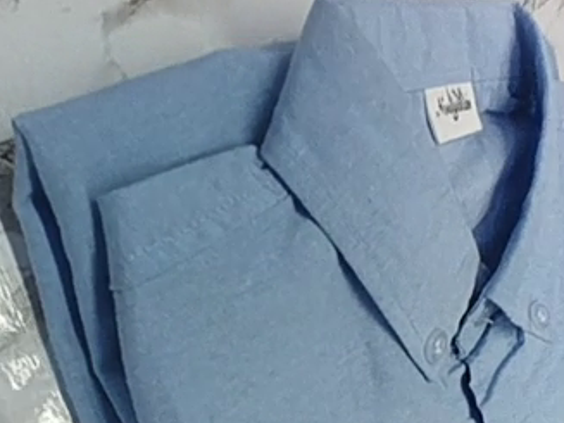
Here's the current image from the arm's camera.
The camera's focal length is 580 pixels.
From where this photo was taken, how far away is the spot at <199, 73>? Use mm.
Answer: It's 143 millimeters away.
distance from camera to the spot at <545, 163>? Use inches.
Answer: Approximately 8.7 inches.
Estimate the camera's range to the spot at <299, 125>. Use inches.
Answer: Approximately 5.9 inches.
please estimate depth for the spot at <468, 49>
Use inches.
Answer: 8.2 inches from the camera.
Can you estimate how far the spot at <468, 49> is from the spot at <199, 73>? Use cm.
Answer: About 11.5 centimeters.
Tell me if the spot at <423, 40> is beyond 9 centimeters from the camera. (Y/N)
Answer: Y
